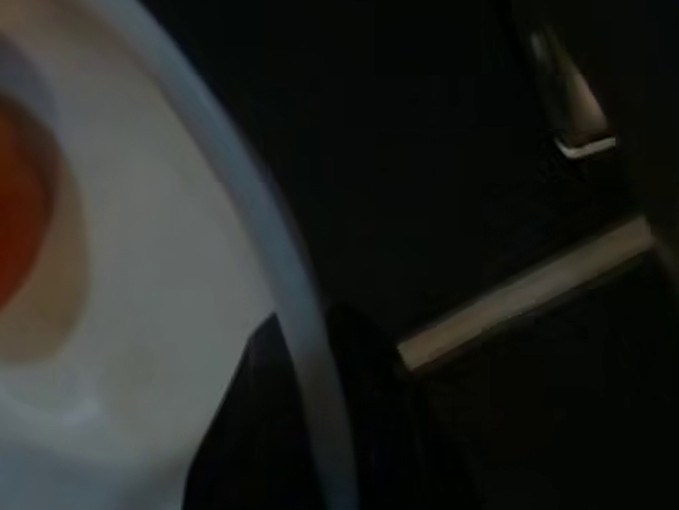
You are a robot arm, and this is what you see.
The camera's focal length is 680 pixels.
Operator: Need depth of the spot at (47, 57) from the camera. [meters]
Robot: 0.109 meters.
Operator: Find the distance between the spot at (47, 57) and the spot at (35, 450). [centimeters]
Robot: 8.5 centimeters.
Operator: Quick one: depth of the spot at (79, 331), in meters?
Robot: 0.132 meters.
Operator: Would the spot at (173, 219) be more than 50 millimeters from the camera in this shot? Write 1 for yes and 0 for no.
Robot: 1
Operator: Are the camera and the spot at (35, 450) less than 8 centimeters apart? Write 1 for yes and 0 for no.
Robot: 0
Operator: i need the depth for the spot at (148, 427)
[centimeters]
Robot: 13.3 centimeters.
